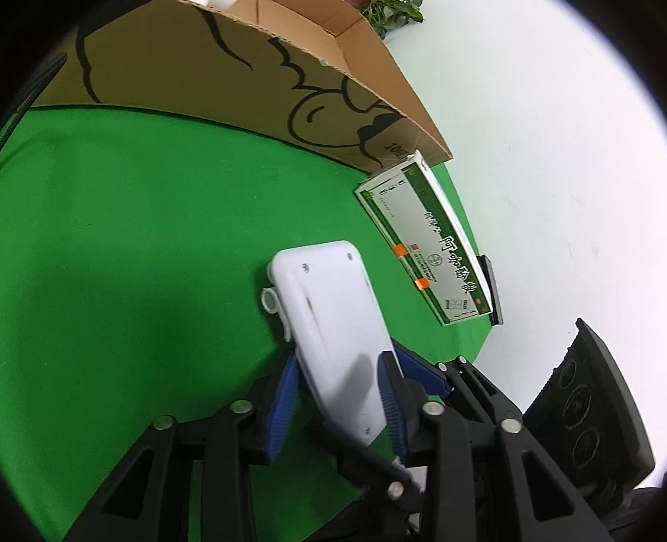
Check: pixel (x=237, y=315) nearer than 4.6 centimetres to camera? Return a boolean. false
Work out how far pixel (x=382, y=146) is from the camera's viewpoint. 19.8 centimetres
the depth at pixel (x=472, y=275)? 22.2 centimetres
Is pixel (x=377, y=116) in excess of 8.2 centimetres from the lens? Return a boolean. true
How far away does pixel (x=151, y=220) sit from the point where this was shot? 9.3 centimetres
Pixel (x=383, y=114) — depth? 15.3 centimetres
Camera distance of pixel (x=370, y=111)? 14.7 centimetres
